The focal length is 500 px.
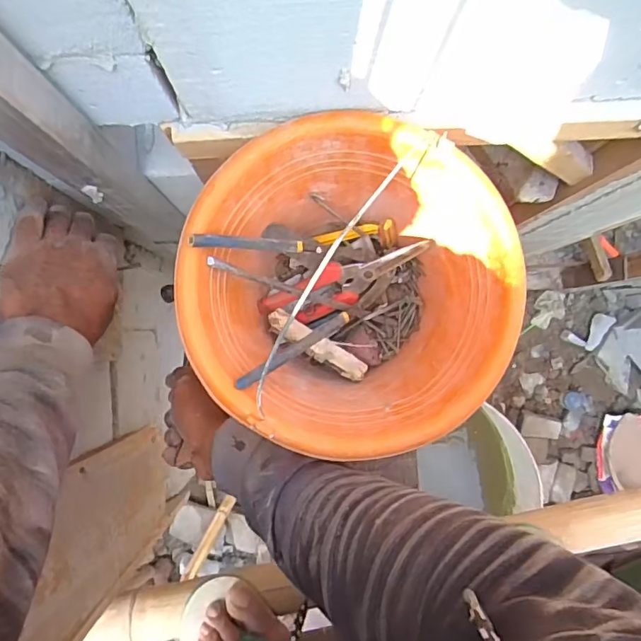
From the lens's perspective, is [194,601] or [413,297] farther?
[194,601]

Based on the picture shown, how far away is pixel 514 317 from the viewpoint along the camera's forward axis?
14.26 inches

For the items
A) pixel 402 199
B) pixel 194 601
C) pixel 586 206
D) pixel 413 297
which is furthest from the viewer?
pixel 586 206

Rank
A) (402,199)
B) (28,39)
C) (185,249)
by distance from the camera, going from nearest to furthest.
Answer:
(28,39) → (185,249) → (402,199)

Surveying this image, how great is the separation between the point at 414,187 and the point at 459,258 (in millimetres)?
73

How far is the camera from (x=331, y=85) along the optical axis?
1.110 ft

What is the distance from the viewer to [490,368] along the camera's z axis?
0.369 m

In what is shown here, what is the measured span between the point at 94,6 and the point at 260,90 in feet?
0.378

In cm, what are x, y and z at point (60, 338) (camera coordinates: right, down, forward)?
(-19.9, 1.4, 38.0)

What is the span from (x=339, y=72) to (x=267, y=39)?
58 millimetres

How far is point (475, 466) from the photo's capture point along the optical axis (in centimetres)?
273.5

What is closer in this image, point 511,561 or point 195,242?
point 511,561

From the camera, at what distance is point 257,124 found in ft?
1.276

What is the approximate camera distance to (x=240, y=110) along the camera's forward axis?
37.1 cm

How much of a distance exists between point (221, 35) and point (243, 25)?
16 mm

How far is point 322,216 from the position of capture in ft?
1.638

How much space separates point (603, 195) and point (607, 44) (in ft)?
1.164

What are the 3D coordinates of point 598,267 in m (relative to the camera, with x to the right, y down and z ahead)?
(1.291, -0.244, 2.298)

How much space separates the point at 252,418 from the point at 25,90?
0.245m

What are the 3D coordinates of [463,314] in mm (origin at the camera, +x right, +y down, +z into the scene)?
(124, -5, 429)

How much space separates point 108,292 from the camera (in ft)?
1.467

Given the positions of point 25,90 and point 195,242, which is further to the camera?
point 195,242

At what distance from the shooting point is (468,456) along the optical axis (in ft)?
8.845
